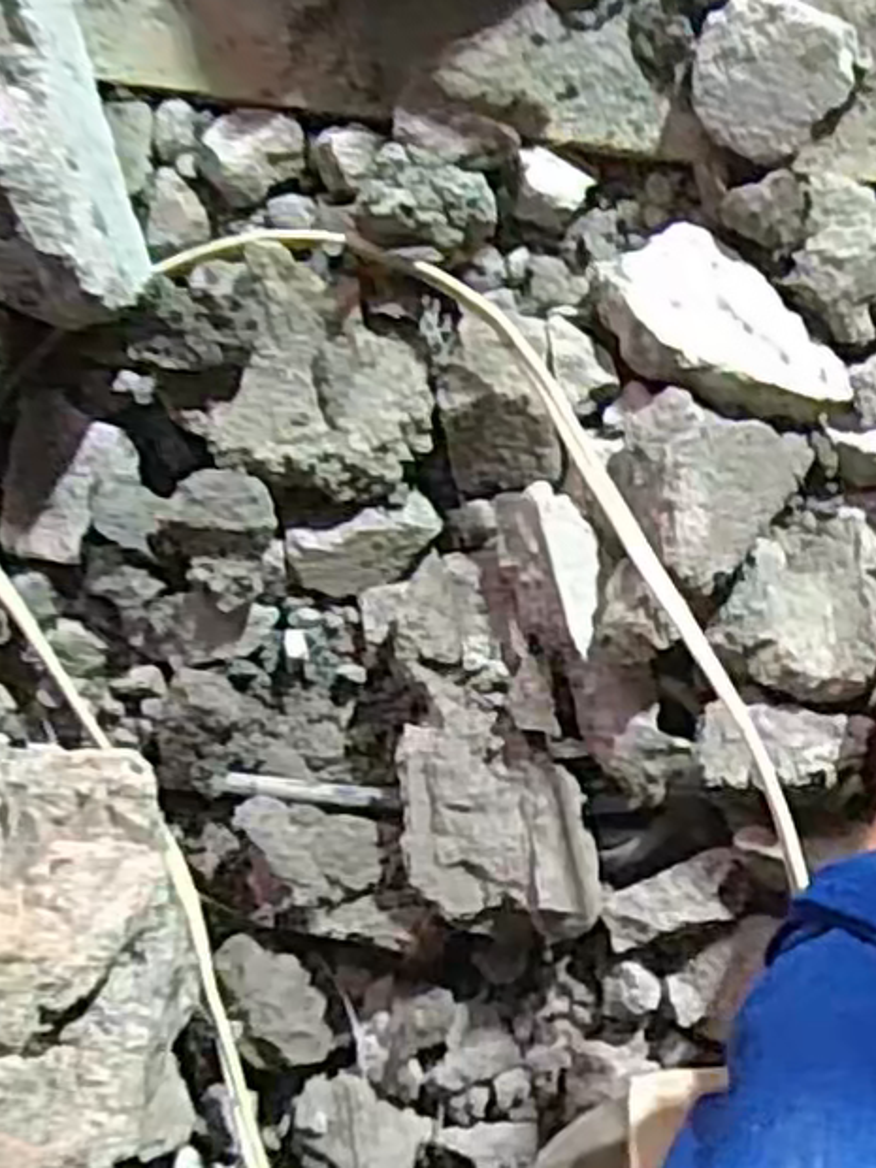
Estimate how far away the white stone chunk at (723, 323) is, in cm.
49.1
